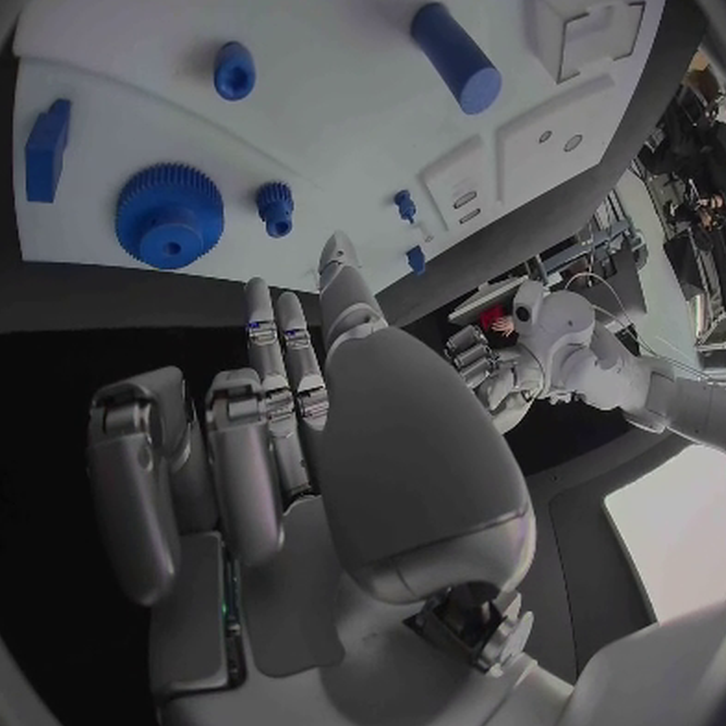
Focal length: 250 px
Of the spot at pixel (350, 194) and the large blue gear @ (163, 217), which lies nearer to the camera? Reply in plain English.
The large blue gear @ (163, 217) is in front.
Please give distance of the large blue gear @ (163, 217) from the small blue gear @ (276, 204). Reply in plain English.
I get 6.1 cm.
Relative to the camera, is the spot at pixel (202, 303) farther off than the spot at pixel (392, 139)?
Yes
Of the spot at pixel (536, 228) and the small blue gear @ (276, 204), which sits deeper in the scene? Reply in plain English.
The spot at pixel (536, 228), by depth.
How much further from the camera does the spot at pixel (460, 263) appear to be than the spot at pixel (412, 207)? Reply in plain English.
It's 23.0 cm farther away.
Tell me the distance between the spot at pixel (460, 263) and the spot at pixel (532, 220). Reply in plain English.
Around 14.1 cm.
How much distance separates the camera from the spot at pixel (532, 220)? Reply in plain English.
It's 32.8 cm away.
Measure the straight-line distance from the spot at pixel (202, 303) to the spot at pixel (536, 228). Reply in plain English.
About 52.6 cm apart.
